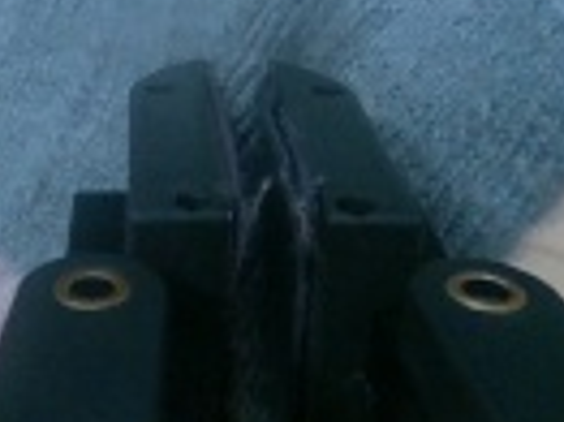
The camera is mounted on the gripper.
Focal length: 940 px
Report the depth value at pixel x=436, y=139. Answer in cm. Approximately 9.7 centimeters
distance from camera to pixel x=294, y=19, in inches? Approximately 3.9 inches
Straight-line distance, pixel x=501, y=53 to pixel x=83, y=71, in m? Approximately 0.044 meters
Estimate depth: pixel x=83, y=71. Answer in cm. Approximately 10.2 centimeters
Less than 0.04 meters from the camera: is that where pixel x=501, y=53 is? No
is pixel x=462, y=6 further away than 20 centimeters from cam No
